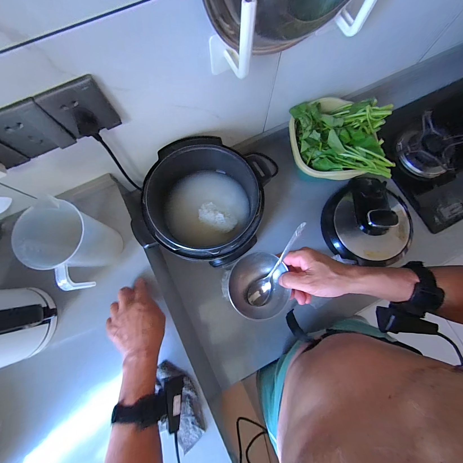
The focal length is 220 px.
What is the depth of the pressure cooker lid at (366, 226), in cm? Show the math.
Opposite edges: (320, 222), (412, 222)
Real size across the view ≈ 27.0 cm
Size in pixels = 412 − 320 = 92 px
Distance from the camera = focal length × real size / size in pixels = 220 × 27.0 / 92 = 64.6 cm
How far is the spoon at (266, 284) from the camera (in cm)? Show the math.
Opposite edges: (302, 222), (260, 306)
Real size across the view ≈ 16.4 cm
Size in pixels = √((302 − 260)² + (306 − 222)²) = 94 px
Distance from the camera = focal length × real size / size in pixels = 220 × 16.4 / 94 = 38.4 cm
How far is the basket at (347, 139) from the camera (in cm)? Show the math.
Opposite edges: (289, 111), (392, 111)
Real size across the view ≈ 29.6 cm
Size in pixels = 392 − 289 = 103 px
Distance from the camera = focal length × real size / size in pixels = 220 × 29.6 / 103 = 63.2 cm
